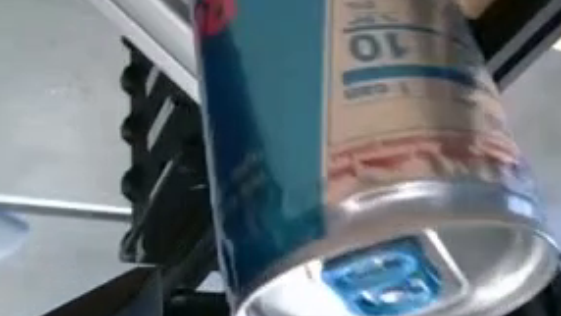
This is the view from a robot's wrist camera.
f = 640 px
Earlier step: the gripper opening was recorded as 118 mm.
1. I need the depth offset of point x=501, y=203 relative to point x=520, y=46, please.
-13.1 centimeters, approximately.
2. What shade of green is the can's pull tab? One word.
Blue
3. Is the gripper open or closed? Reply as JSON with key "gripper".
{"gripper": "unclear"}
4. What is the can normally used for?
Holding a drink
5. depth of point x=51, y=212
Depth: 154.2 centimeters.
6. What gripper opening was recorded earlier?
The recorded gripper opening was 118 mm.
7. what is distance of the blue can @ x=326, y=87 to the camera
I'd say 10.6 centimeters.
